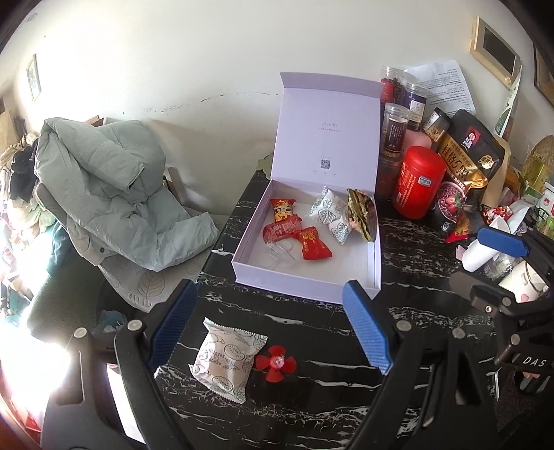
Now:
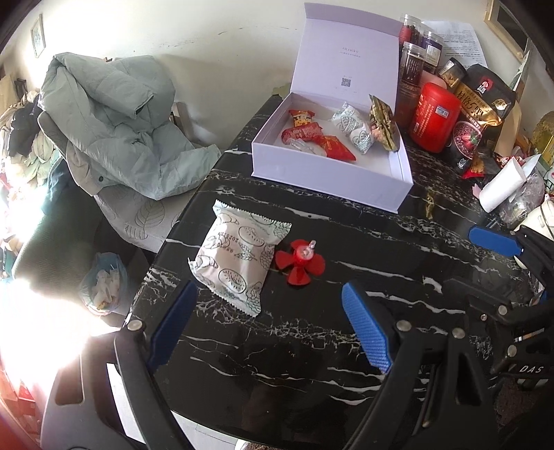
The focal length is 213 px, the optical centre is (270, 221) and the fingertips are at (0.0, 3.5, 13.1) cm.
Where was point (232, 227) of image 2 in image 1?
[219, 346]
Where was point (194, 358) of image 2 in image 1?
[199, 428]
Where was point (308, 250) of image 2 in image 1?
[280, 360]
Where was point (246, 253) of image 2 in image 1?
[231, 365]
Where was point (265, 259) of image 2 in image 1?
[246, 366]
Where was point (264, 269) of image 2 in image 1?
[246, 373]
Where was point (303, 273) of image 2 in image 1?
[277, 374]
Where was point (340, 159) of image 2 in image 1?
[315, 261]
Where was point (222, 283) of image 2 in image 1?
[215, 384]
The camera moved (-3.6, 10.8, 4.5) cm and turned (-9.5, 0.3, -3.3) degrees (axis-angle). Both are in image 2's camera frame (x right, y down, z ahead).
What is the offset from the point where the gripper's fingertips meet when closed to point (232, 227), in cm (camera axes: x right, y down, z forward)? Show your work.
In image 1: (219, 346)
Lens distortion: too large to triangulate
Depth ≈ 20.7 cm
Right of the camera = (x − centre x) × depth / focal length = (232 − 270) × 20.7 / 213 = -3.7 cm
Down from the camera = (y − centre y) × depth / focal length = (227 − 221) × 20.7 / 213 = 0.6 cm
From the fingertips = (right, down, depth) − fingertips = (-3.7, 0.6, 20.7) − (0.0, 3.5, 13.1) = (-3.7, -2.9, 7.6) cm
If I closed now, would that point be between the fingertips? no
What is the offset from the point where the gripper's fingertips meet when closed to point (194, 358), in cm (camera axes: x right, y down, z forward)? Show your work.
In image 1: (199, 428)
Lens distortion: too large to triangulate
Depth ≈ 17.1 cm
Right of the camera ≈ -7.6 cm
Down from the camera ≈ 13.7 cm
From the fingertips = (right, down, depth) − fingertips = (-7.6, 13.7, 17.1) − (0.0, 3.5, 13.1) = (-7.6, 10.2, 4.0) cm
If I closed now, would that point be between the fingertips? no
